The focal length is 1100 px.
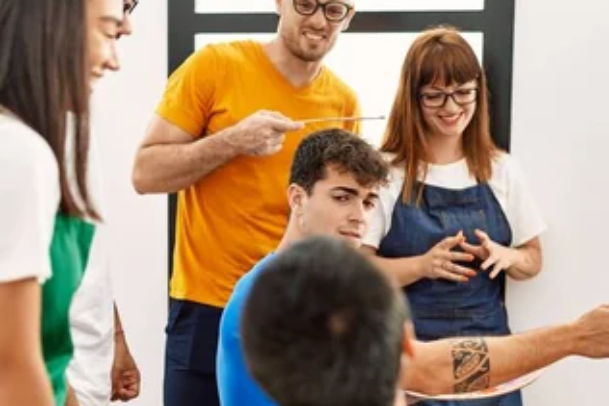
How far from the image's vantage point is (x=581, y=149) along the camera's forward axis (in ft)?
8.46

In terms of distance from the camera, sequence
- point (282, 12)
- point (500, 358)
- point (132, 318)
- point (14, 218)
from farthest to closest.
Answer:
point (132, 318) → point (282, 12) → point (500, 358) → point (14, 218)

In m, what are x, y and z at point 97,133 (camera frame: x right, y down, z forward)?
(-0.54, -0.18, 2.90)

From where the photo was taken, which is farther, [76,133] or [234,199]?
[234,199]

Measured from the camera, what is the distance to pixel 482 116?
2.52 m

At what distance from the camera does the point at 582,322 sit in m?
1.68

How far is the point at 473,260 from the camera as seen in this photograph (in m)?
2.48

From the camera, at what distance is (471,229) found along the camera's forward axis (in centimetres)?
249

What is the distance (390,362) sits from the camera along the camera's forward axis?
3.06 feet

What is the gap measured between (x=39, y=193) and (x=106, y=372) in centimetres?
104

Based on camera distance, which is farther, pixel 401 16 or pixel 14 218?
pixel 401 16

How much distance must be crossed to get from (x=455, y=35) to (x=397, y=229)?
0.45m

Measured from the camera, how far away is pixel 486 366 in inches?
68.0

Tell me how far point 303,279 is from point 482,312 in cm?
161

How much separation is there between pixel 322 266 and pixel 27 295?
30 cm

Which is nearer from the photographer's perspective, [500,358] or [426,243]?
[500,358]

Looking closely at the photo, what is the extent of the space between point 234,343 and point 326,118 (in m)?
1.01

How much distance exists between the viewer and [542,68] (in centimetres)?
260

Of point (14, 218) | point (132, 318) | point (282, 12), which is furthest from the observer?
point (132, 318)

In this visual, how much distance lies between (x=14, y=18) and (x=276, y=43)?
4.71ft

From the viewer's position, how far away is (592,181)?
8.45ft

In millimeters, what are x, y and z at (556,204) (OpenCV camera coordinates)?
(603, 4, 2602)

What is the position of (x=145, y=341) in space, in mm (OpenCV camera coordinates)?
(-418, 365, 2890)
